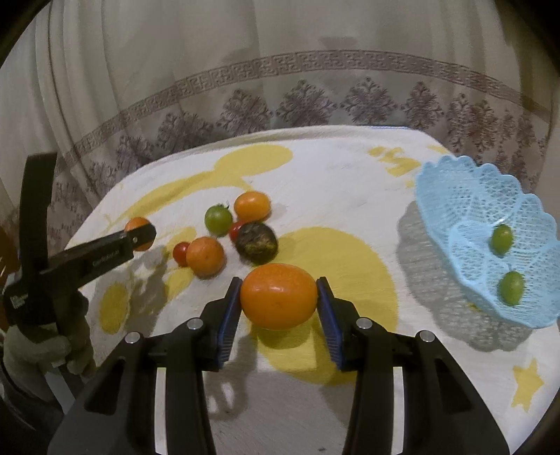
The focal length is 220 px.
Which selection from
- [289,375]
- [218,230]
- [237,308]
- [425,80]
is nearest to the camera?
[237,308]

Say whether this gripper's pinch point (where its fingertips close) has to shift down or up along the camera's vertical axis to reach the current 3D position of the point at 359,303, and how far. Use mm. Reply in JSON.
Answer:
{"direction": "down", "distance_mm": 24}

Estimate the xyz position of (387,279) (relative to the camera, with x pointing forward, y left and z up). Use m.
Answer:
(0.166, -0.095, -0.044)

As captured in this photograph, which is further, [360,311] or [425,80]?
[425,80]

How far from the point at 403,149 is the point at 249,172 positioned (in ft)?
0.849

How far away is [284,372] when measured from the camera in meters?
0.134

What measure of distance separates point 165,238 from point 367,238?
9.90 inches

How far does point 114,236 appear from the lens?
0.454 feet

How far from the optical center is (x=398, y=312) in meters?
0.143

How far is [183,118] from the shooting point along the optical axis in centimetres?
45.8

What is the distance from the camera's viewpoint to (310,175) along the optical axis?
0.304 metres

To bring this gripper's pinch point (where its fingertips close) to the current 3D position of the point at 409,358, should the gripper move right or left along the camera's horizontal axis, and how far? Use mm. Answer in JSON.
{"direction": "right", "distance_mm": 49}

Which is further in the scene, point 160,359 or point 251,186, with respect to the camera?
point 251,186

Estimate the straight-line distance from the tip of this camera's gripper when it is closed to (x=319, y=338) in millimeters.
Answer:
59

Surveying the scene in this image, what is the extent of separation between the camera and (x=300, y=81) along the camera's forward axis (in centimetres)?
39.9

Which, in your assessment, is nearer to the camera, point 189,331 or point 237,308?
point 189,331

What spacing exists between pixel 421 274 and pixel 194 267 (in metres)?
0.214

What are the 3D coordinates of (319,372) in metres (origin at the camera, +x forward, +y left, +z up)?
(0.128, -0.030, -0.104)

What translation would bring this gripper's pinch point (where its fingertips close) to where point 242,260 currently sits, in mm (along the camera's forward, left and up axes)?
(90, 38, 4)

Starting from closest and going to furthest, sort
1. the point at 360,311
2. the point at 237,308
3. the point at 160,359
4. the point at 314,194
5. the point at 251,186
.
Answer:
the point at 160,359, the point at 237,308, the point at 360,311, the point at 314,194, the point at 251,186

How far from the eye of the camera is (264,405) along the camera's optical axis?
116mm

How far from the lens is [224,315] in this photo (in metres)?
0.084

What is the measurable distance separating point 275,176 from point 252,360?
252 mm

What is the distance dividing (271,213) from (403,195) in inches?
6.59

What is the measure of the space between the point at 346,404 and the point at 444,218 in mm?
202

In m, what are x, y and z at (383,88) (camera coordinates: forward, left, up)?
(0.385, -0.249, 0.334)

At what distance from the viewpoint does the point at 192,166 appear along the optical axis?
407mm
